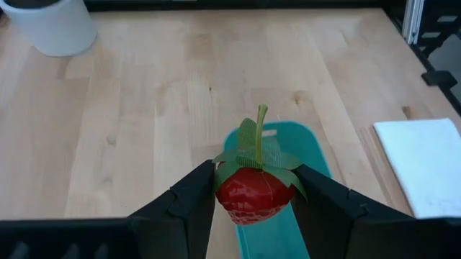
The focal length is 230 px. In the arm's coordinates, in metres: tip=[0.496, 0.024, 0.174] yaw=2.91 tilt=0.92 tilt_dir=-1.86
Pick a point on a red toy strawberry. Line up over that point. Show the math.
Red toy strawberry: pixel (256, 182)
Spot straight below the gripper: (253, 172)
Offset right in the image ≈ -0.003 m
Offset up in the image ≈ -0.013 m
Image right, in the arm's axes = (cos(yaw), sin(yaw)) = (cos(2.91), sin(2.91)) = (-0.973, 0.230)
Image up, in the arm's axes = (-sin(yaw), cos(yaw)) = (-0.230, -0.973)
Move = offset right × image right + offset up × image up = -0.003 × (-0.973, 0.230) + (-0.013) × (-0.230, -0.973) = (0.006, 0.012) m
Target = tip + move = (0.496, 0.024) + (0.006, 0.012) = (0.502, 0.036) m
Length of the move = √(0.006² + 0.012²) = 0.013 m
Already lined up (within 0.02 m)? 0.013 < 0.02, so yes
